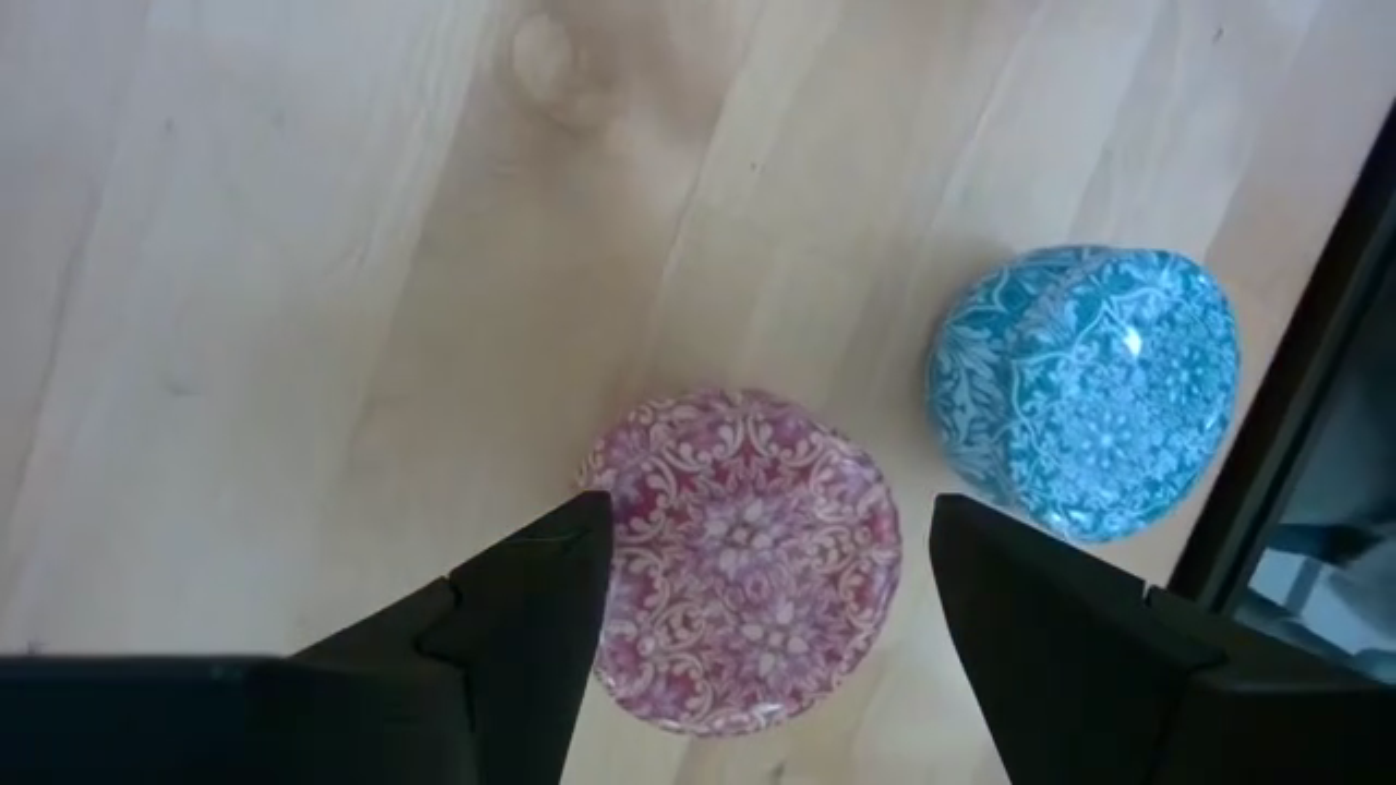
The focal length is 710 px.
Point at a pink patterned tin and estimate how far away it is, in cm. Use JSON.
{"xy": [742, 554], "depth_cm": 11.6}
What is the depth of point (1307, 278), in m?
0.205
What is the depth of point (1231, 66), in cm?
17.7
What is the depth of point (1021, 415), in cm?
13.6
